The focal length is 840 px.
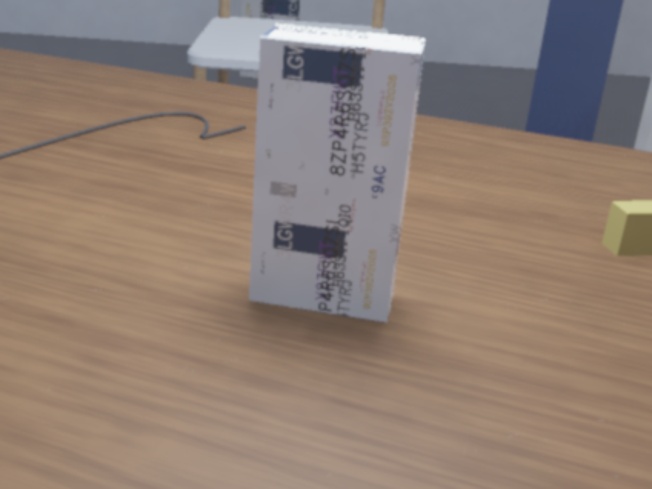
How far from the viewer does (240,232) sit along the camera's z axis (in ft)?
2.049

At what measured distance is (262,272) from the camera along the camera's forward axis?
524 millimetres

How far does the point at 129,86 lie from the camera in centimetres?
95.3

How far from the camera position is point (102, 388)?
439 mm

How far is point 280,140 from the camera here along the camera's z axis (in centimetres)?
48.5

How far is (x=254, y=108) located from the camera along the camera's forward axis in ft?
2.988

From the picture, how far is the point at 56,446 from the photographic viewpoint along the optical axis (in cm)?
39.5

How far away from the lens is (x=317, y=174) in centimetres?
49.0

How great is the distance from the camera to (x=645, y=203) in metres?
0.643
